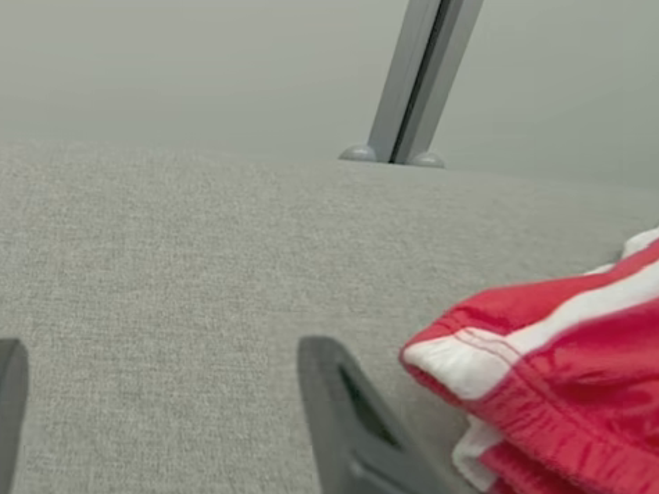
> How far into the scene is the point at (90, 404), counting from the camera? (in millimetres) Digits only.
193
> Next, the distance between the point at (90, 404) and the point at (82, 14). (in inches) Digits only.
20.9
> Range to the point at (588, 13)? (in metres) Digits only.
0.721
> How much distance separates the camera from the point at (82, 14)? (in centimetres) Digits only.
62.4
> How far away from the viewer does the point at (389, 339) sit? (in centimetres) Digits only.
25.3
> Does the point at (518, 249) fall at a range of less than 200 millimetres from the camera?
No
